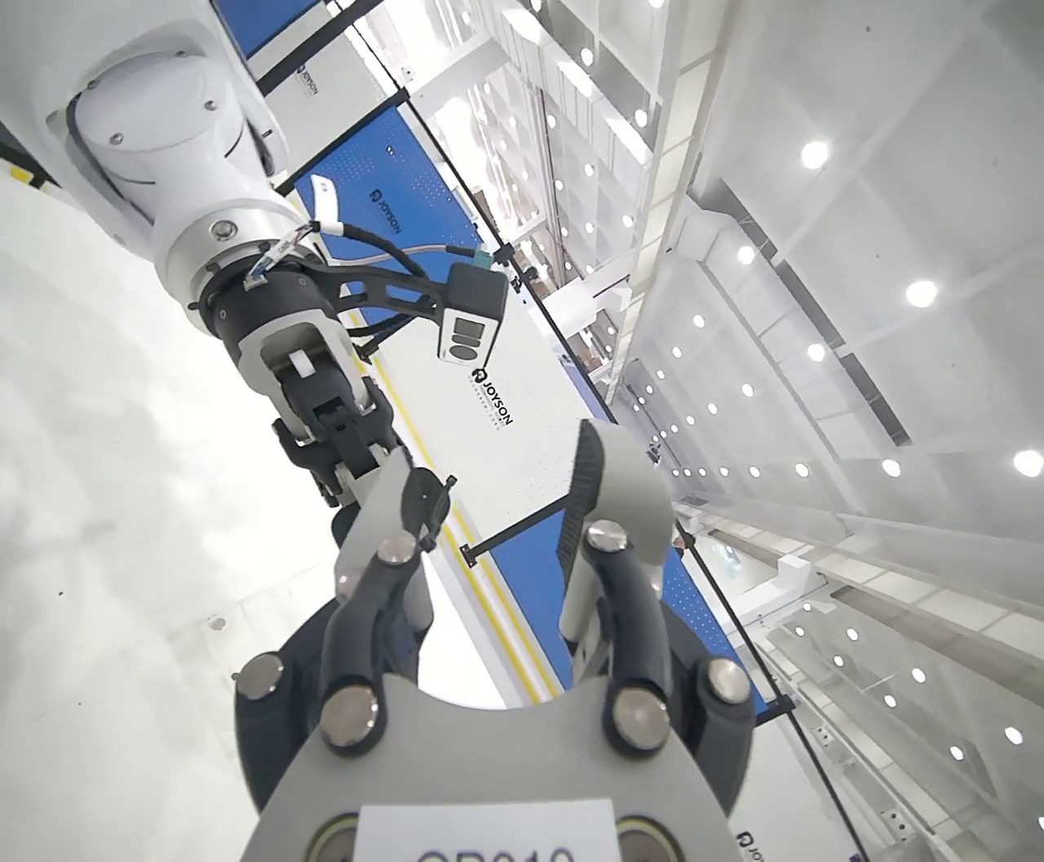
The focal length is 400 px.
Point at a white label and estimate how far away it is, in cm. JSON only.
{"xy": [577, 830], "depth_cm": 4.7}
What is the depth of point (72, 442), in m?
0.249
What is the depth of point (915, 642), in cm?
380.1
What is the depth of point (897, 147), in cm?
231.5
